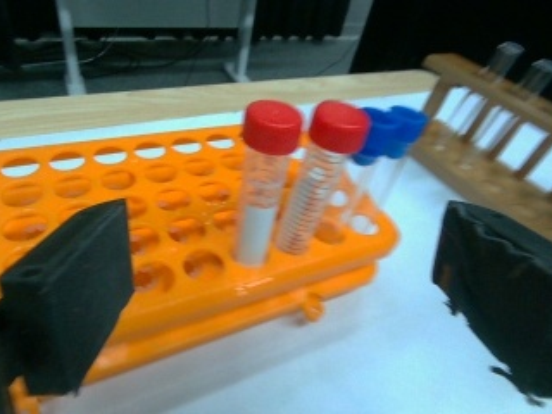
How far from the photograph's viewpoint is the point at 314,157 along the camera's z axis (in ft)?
0.466

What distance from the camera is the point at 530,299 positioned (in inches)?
2.68

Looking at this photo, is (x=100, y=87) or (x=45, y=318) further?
(x=100, y=87)

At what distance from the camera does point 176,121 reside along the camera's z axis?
0.332 metres

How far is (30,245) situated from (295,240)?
11.5cm

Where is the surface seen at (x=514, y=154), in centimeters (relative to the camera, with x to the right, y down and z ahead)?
(25.3, -5.6, 41.5)

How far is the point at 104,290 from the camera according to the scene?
0.253 ft

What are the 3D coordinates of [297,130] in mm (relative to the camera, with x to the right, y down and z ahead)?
(7, -25, 126)

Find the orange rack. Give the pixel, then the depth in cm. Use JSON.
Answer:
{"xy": [142, 218], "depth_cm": 17.6}

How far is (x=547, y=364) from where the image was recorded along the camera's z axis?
0.066 meters

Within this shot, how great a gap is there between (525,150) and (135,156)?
1.347 feet

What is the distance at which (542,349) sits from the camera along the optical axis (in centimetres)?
6.6

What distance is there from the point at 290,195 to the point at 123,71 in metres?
1.798

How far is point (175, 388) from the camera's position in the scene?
168 millimetres

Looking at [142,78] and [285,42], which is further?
[285,42]

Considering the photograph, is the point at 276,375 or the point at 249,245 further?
the point at 276,375

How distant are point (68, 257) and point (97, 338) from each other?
0.020 meters

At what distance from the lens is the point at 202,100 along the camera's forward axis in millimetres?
410
